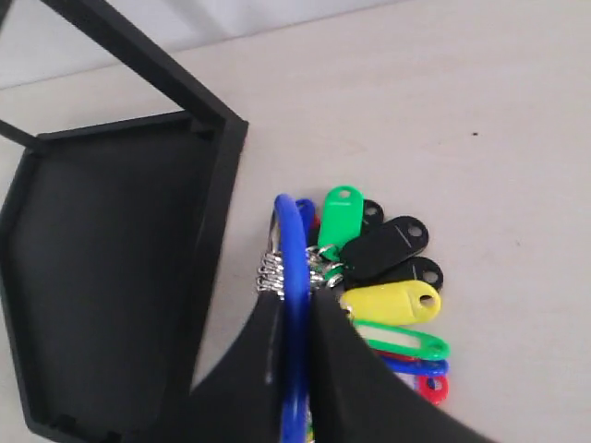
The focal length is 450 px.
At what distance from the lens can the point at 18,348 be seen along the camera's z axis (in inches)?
13.03

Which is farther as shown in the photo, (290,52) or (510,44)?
(290,52)

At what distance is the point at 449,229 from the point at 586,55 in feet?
0.361

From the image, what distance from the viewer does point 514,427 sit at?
7.38 inches

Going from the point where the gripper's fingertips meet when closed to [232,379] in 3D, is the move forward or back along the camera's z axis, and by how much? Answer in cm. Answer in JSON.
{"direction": "back", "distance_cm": 4.5}

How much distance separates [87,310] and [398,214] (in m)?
0.222

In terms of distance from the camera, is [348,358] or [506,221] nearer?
[348,358]

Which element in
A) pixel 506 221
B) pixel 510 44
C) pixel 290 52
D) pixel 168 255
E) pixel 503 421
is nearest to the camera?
pixel 503 421

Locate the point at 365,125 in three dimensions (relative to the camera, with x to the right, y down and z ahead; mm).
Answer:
(44, -47, 279)

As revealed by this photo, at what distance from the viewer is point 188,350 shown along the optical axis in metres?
0.272

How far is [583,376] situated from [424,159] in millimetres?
123

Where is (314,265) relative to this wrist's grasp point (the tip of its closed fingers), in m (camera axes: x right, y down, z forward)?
(0.011, 0.001, 0.116)

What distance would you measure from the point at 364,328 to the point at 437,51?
169mm

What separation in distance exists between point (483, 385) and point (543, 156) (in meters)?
0.111

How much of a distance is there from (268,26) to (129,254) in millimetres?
195

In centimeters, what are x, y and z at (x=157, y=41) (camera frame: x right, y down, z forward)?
(-11.8, -13.8, 39.5)

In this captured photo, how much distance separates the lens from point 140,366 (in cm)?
27.4

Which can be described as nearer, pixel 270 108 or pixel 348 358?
pixel 348 358

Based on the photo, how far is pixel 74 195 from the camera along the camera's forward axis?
0.375 m

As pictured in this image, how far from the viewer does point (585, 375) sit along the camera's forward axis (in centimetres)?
18.3

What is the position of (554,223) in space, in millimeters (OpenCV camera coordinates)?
(118, 10, 208)

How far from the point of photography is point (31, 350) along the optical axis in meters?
0.330

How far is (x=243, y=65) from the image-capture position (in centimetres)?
35.6

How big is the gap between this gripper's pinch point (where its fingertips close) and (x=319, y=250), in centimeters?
11.9

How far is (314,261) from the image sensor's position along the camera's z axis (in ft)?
0.779

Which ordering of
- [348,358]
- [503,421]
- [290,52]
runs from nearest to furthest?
[348,358] → [503,421] → [290,52]

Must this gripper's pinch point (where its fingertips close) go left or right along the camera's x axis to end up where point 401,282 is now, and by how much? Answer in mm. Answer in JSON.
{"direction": "right", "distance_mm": 51}
